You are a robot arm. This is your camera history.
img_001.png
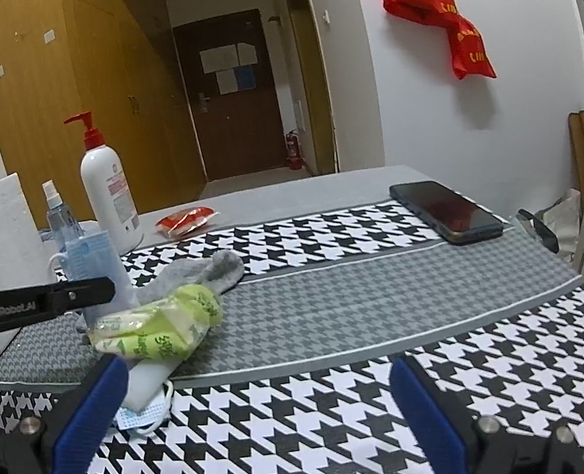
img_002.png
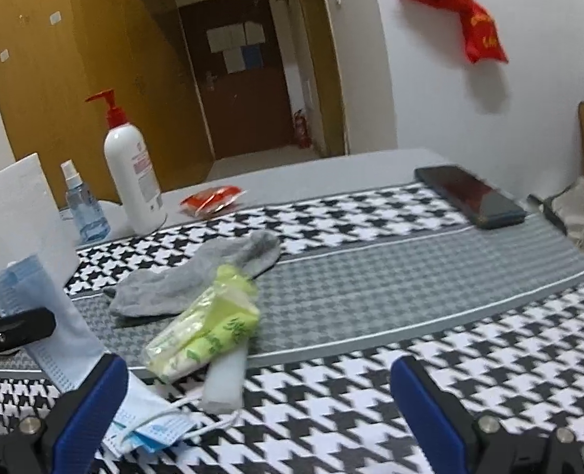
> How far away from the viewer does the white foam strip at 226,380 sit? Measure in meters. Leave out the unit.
0.170
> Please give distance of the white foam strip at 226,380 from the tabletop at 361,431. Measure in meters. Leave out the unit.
0.083
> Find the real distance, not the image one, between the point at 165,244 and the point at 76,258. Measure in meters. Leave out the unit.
0.129
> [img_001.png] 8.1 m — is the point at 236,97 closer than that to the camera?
yes
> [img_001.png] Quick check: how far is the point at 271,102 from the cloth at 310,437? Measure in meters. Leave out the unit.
3.890
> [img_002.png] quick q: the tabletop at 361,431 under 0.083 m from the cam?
no
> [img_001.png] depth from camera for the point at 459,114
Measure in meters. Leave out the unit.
1.252
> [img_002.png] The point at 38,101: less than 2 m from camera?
yes
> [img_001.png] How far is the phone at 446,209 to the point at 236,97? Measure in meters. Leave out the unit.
3.702
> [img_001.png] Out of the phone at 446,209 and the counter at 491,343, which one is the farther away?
phone
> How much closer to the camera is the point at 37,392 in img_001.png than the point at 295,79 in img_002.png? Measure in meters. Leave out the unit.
3.335
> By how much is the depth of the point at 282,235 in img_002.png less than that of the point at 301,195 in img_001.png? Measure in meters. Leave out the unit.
0.144
